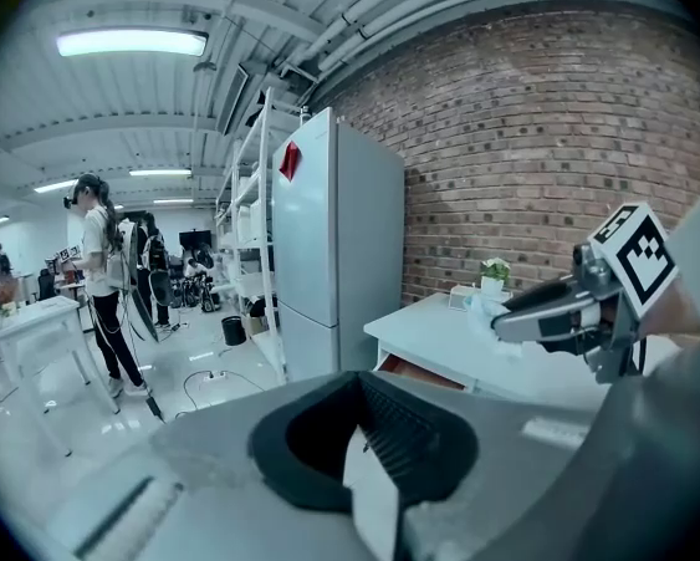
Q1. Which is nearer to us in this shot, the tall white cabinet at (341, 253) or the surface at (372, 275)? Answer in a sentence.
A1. Of the tall white cabinet at (341, 253) and the surface at (372, 275), the one in front from the camera's view is the tall white cabinet at (341, 253).

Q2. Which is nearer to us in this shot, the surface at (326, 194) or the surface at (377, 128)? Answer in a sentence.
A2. Of the surface at (326, 194) and the surface at (377, 128), the one in front from the camera's view is the surface at (326, 194).

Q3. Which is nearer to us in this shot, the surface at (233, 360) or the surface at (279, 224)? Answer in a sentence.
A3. Of the surface at (233, 360) and the surface at (279, 224), the one in front from the camera's view is the surface at (279, 224).

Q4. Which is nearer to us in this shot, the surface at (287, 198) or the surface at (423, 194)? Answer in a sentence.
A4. Of the surface at (287, 198) and the surface at (423, 194), the one in front from the camera's view is the surface at (287, 198).

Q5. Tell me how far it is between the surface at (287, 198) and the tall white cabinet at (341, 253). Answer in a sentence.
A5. Taking depth into account, the surface at (287, 198) and the tall white cabinet at (341, 253) are 388mm apart.

